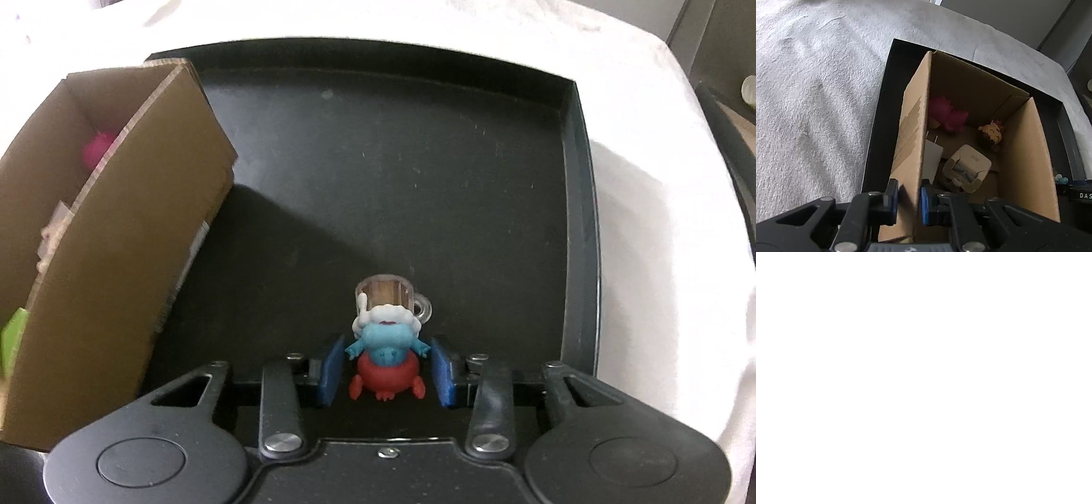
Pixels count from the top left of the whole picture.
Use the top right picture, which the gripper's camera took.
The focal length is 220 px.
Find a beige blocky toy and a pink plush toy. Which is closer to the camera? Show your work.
Beige blocky toy: at (967, 168), depth ≈ 21.8 cm
Pink plush toy: at (948, 116), depth ≈ 27.6 cm
Compare the depths: 21.8 < 27.6
Closer to the camera: beige blocky toy
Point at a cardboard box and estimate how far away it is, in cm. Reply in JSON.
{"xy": [913, 147], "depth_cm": 16.8}
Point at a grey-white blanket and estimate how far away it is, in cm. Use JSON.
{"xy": [781, 88], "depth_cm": 27.7}
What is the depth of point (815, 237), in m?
0.066
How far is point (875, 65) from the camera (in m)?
0.363
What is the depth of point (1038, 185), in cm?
20.4
